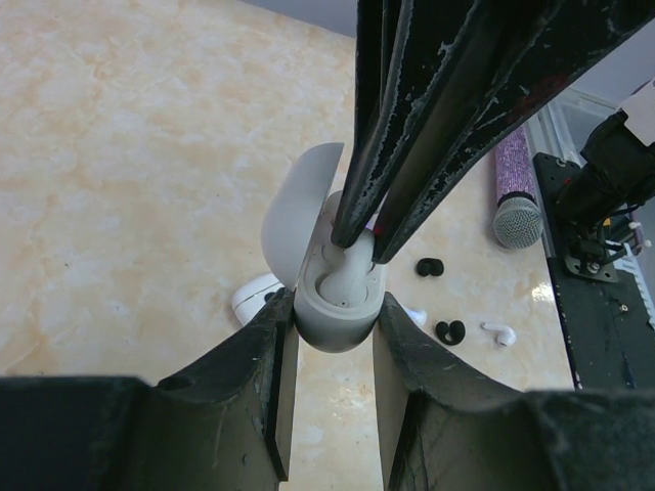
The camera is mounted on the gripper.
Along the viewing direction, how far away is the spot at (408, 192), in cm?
Approximately 10.5 cm.
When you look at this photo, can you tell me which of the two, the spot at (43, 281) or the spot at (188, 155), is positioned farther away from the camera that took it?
The spot at (188, 155) is further away.
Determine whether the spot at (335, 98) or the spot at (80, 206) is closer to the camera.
Closer: the spot at (80, 206)
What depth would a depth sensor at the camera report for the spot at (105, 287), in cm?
Maybe 34.6 cm.
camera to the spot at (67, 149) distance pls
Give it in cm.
The spot at (67, 149) sits about 40.8 cm away.
